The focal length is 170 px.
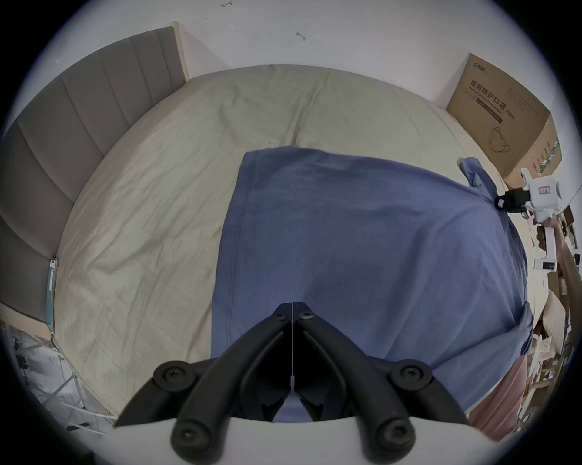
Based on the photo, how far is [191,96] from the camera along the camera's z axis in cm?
36.8

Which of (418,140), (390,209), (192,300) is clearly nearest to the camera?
(192,300)

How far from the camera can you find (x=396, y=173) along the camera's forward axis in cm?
20.4

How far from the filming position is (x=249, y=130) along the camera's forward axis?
0.248m

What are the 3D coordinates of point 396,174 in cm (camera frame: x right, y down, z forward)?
(14.6, -8.2, 20.4)

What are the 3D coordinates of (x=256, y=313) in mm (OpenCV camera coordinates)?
(-29, 66, 131)

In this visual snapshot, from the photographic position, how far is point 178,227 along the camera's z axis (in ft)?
0.542

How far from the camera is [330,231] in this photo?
0.165 meters

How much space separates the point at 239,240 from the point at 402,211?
0.185 metres

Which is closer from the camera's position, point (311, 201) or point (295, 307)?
point (295, 307)

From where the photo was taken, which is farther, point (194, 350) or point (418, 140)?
point (418, 140)

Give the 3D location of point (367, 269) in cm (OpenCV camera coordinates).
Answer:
(7.1, 3.4, 14.9)

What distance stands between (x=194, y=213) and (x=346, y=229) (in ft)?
0.540

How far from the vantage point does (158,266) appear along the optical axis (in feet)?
0.471

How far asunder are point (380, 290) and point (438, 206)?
162 millimetres

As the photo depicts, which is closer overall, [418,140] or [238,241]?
[238,241]

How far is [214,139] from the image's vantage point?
0.238 meters

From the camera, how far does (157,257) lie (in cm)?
14.8

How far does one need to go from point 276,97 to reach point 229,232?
352 millimetres

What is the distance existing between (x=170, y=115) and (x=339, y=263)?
515 millimetres

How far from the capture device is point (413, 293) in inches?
5.32

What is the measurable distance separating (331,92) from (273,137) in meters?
0.298

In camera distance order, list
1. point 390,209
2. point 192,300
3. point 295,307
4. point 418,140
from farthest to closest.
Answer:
point 418,140 > point 390,209 > point 192,300 > point 295,307
